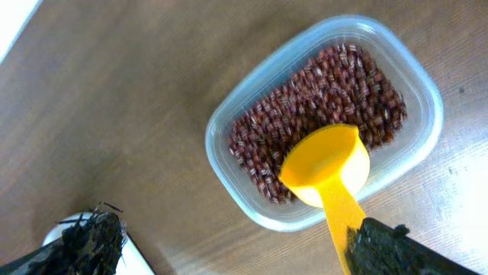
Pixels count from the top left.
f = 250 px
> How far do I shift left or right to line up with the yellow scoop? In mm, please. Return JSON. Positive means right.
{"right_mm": 57}
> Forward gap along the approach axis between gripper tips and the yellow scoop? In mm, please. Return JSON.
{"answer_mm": 74}
